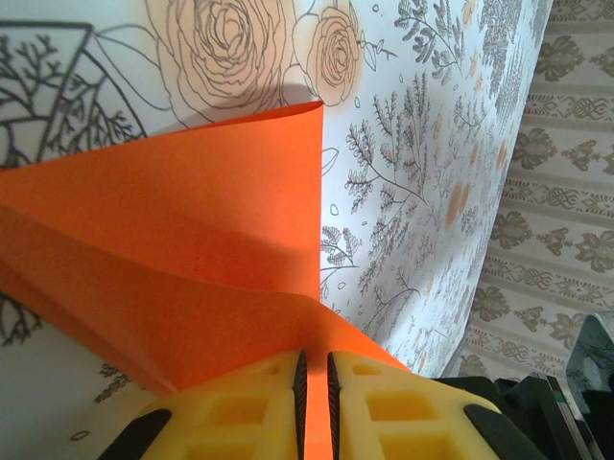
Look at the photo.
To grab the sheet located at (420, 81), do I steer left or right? Right
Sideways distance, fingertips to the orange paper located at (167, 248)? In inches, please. 1.2 inches left
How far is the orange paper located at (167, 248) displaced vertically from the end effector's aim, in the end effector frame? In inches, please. 1.4 inches up
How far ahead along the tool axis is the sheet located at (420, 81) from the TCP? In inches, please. Approximately 4.5 inches
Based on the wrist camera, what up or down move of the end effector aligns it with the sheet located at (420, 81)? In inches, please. 2.3 inches up
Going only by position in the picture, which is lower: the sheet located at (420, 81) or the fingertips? The fingertips
